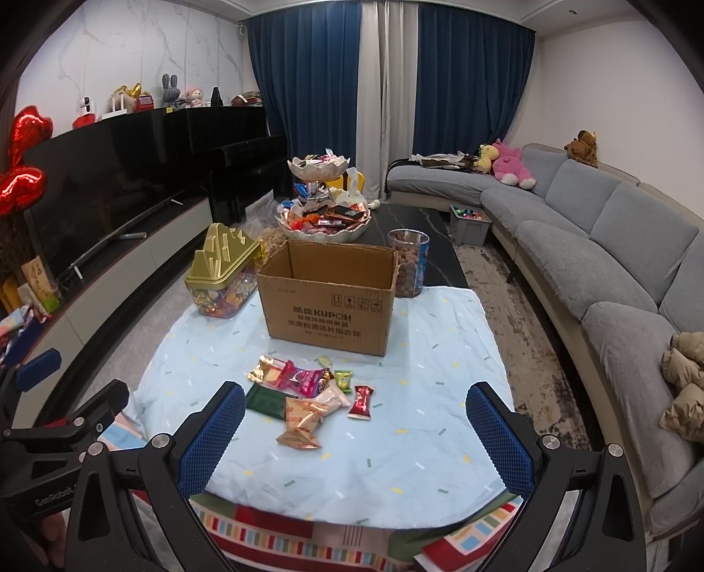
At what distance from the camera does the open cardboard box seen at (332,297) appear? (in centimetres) 43.0 cm
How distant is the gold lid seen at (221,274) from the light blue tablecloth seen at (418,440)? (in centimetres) 49.3 cm
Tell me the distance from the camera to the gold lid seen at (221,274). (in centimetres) 53.0 cm
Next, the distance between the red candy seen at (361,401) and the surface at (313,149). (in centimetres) 272.4 cm
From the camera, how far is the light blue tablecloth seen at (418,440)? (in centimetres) 35.9 cm
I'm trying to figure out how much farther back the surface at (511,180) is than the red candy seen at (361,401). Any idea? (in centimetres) 146.8 cm
